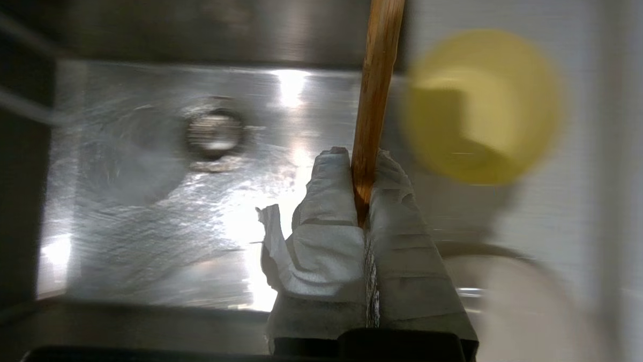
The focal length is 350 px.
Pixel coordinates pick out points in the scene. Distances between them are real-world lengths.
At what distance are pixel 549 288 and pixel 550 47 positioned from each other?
0.205m

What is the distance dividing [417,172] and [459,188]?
1.51 inches

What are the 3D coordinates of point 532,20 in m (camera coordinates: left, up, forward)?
(-0.185, 0.141, 0.300)

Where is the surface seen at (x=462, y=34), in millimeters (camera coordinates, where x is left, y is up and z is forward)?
(-123, 128, 300)

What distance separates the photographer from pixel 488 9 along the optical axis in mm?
305

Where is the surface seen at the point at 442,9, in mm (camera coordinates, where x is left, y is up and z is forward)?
(-109, 154, 310)

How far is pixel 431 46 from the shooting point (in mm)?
308

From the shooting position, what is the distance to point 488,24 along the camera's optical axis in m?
0.304

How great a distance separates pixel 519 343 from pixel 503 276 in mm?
54

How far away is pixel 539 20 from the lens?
11.77 inches

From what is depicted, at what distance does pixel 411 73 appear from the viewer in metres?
0.309

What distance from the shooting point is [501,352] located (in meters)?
0.276

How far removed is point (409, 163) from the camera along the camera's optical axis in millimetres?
315

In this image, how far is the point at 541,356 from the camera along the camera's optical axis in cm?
27.1

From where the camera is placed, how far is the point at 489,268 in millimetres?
282
